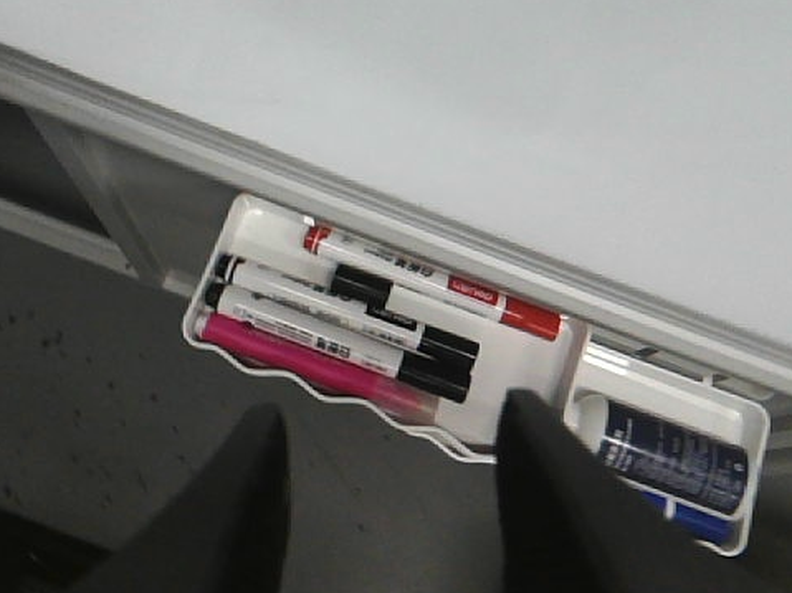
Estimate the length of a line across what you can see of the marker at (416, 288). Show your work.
Physical size ≈ 14.0 cm
Edges: (308, 250), (554, 338)
Size in the image = sqrt((554 - 308)^2 + (338 - 250)^2) = 261 px
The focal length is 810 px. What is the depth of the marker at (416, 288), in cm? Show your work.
Distance = focal length * physical size / size in the image = 810 * 14.0 / 261 = 43.4 cm
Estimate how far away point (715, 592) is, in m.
0.068
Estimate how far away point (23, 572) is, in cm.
87.2
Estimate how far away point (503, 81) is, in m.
0.247
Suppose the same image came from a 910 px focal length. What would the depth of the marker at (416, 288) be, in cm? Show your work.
Distance = focal length * physical size / size in the image = 910 * 14.0 / 261 = 48.8 cm
